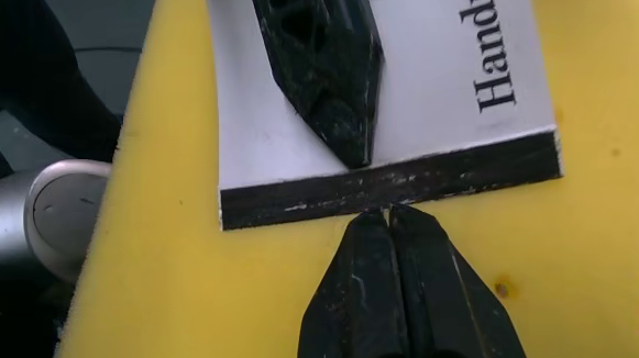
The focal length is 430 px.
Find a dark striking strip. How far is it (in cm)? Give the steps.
Location: (529, 159)
Opposite edges: (222, 214), (557, 154)
Size in the image = √((557 - 222)² + (214 - 154)²) = 340 px
Real size ≈ 8.0 cm
Depth = focal length × real size / size in the image = 430 × 8.0 / 340 = 10.1 cm
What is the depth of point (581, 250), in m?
0.087
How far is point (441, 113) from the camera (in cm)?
9.8
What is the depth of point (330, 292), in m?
0.070
